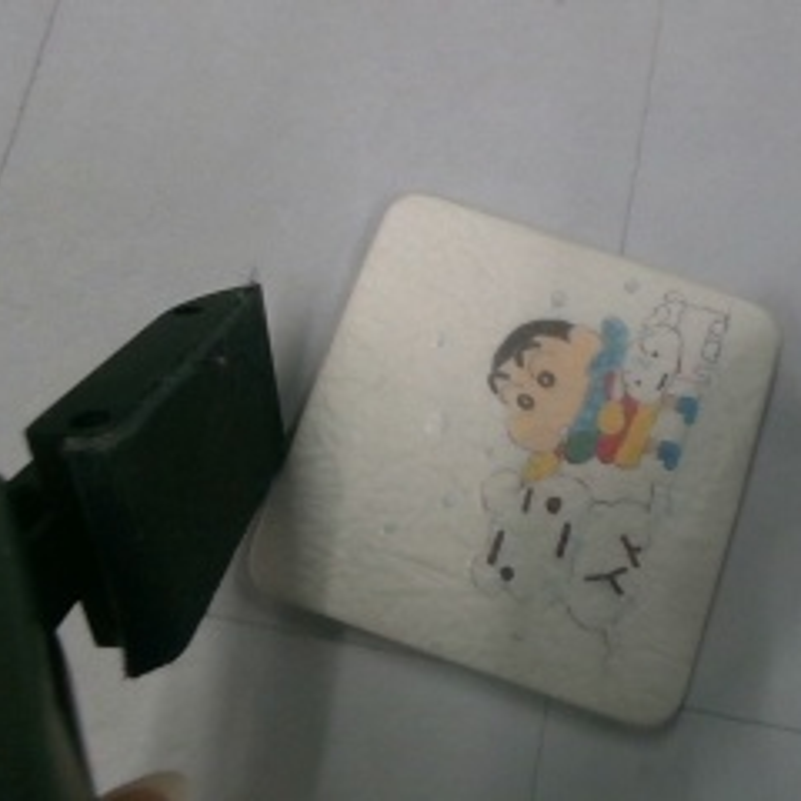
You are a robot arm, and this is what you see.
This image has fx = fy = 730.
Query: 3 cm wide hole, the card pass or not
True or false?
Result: False.
